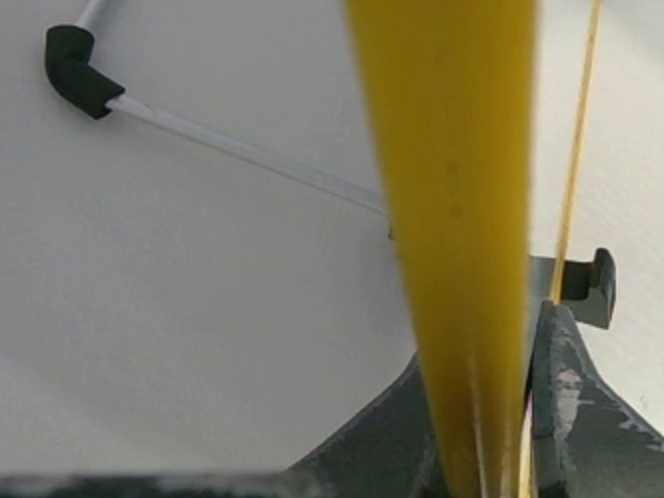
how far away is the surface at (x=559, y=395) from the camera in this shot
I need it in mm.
96 millimeters.

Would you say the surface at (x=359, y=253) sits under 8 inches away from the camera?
No.

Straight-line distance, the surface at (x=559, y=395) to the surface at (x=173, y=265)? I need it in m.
0.151 meters.

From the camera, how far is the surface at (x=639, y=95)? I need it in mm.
328 millimeters.

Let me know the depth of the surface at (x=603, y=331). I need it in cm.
28.2 centimeters.

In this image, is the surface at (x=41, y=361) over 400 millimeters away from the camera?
No.

